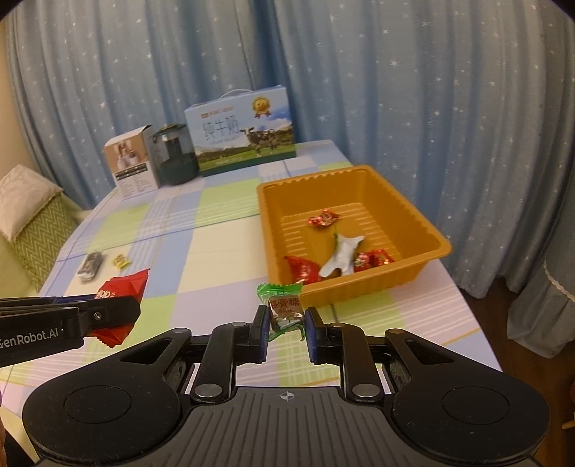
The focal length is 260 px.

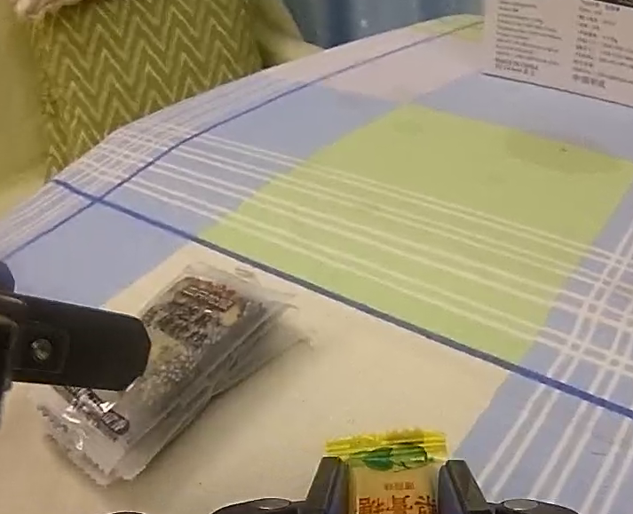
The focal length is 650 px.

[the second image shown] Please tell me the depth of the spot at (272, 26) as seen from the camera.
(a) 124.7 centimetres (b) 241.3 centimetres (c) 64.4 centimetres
a
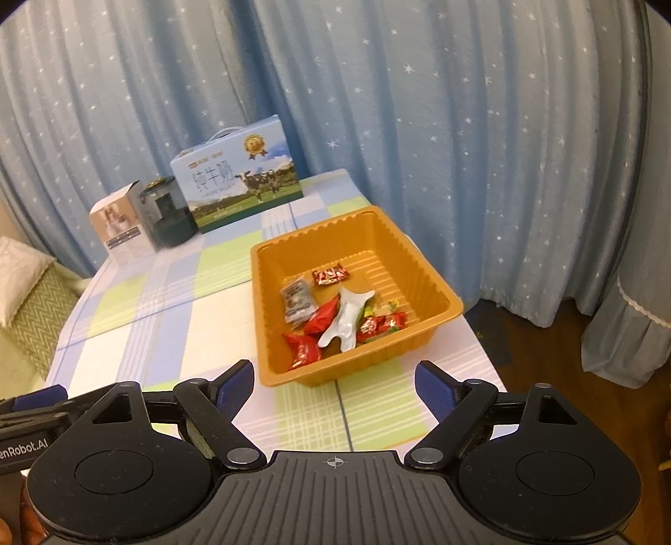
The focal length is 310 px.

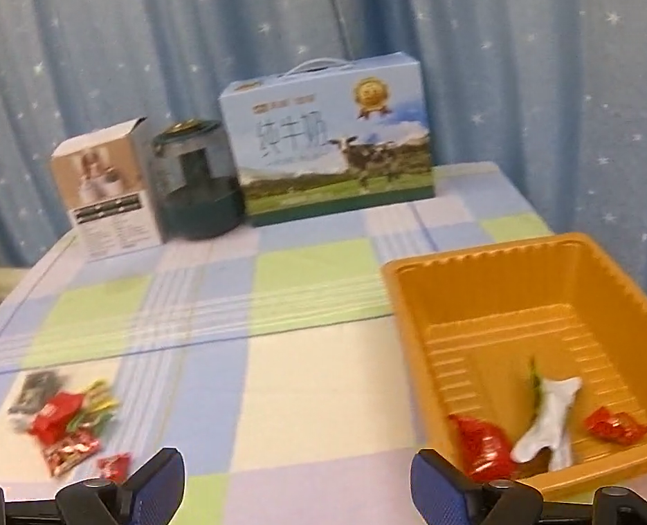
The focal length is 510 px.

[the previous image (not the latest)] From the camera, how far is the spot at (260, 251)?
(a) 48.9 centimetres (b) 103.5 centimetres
a
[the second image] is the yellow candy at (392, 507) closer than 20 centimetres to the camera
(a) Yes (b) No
a
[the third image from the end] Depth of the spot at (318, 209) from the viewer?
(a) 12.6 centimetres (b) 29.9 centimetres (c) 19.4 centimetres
b
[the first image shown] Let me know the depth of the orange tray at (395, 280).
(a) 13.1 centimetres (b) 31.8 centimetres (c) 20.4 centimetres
b
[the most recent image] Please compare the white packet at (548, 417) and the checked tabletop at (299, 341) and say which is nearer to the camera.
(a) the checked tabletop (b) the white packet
b
